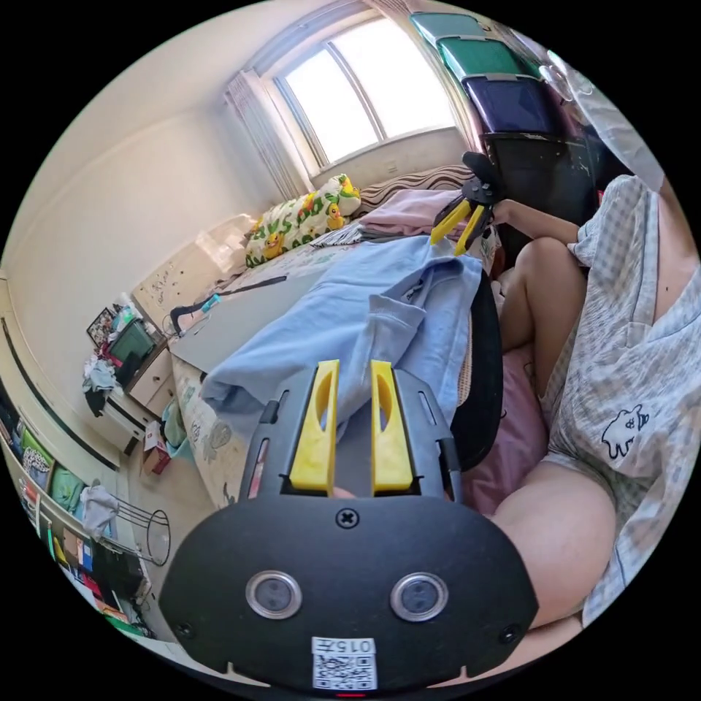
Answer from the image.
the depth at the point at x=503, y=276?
Depth: 29.0 in.
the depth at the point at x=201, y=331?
Depth: 32.9 in.
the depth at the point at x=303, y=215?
Depth: 50.1 in.
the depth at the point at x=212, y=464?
Depth: 9.5 in.
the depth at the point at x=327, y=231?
Depth: 47.9 in.
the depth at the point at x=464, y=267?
Depth: 13.2 in.
